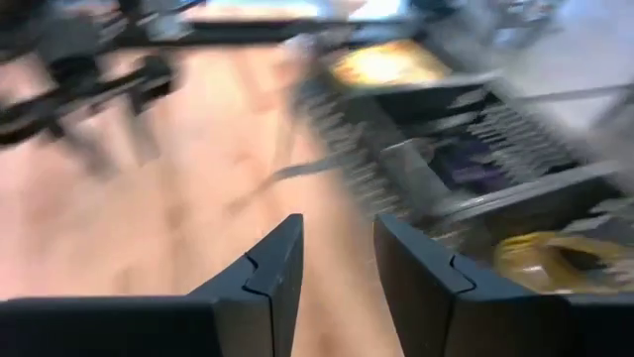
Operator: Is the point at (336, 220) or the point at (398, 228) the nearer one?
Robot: The point at (398, 228), it seems.
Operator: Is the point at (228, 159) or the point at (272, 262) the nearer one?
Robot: The point at (272, 262), it seems.
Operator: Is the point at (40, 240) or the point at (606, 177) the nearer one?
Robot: The point at (606, 177), it seems.
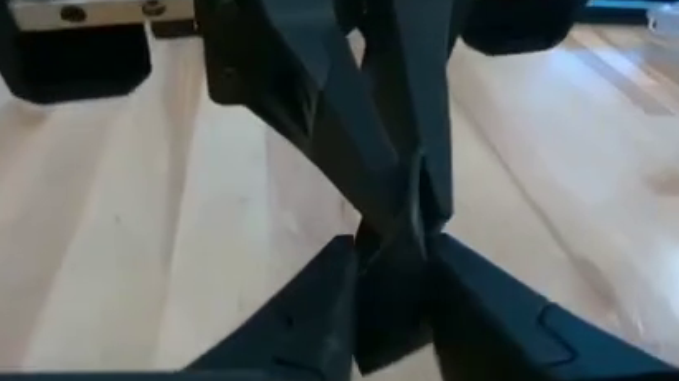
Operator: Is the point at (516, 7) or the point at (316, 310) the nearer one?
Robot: The point at (316, 310), it seems.
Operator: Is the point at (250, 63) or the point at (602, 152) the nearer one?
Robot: The point at (250, 63), it seems.
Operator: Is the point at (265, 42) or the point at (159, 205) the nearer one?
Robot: The point at (265, 42), it seems.
